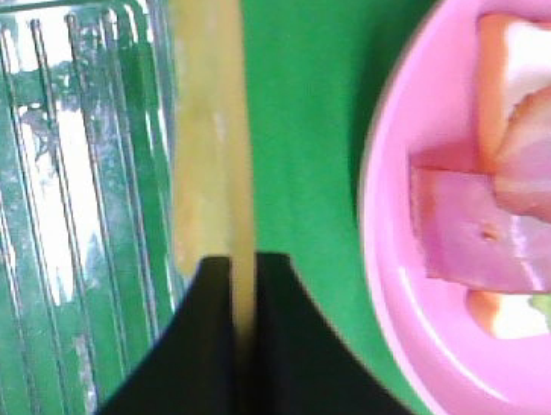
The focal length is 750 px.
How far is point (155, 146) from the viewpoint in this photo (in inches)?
9.73

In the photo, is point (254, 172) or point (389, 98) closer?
point (389, 98)

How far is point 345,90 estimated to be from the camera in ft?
0.83

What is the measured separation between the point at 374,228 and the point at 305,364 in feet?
0.51

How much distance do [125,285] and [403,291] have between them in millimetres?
95

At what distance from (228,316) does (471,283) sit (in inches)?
6.84

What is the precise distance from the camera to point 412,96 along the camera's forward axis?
0.789ft

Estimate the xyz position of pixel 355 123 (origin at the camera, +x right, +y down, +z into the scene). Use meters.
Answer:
(0.028, -0.029, 0.259)

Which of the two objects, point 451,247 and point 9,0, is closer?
point 9,0

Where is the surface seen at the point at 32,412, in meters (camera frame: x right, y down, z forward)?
(-0.085, 0.071, 0.271)

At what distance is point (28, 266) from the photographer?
254 mm

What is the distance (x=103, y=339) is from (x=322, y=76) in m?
0.12

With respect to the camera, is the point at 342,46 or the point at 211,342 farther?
the point at 342,46

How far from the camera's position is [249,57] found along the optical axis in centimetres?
24.3

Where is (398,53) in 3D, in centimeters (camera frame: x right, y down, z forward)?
(4.2, -5.2, 25.2)

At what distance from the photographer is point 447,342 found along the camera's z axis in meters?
0.28

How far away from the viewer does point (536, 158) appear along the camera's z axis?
236 millimetres

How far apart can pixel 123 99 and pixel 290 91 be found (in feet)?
0.18

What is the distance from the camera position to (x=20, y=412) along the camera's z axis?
10.65 inches

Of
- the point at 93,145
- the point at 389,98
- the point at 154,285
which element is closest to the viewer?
the point at 389,98

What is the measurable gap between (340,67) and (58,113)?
9.5 centimetres

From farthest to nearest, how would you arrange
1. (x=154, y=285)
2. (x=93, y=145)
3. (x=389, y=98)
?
(x=154, y=285) → (x=93, y=145) → (x=389, y=98)

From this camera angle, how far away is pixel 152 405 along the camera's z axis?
0.08 m
